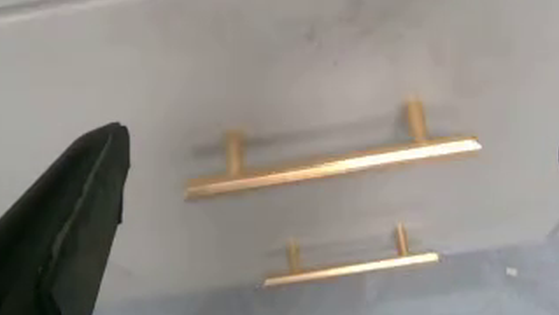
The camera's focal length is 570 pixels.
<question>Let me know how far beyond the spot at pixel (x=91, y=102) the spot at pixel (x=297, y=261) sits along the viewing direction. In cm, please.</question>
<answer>26.5 cm</answer>
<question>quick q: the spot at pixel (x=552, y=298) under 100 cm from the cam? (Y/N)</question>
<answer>Y</answer>
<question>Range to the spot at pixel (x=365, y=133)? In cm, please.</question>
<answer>29.3 cm</answer>
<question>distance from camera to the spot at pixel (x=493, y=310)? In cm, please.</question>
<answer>66.7 cm</answer>
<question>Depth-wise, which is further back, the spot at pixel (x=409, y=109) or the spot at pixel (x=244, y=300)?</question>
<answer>The spot at pixel (x=244, y=300)</answer>
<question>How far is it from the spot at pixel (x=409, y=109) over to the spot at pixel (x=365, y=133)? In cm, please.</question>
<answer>2.8 cm</answer>
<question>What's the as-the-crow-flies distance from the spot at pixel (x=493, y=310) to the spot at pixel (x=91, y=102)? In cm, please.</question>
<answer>57.7 cm</answer>
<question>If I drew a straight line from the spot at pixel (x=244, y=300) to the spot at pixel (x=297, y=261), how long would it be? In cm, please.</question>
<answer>25.4 cm</answer>
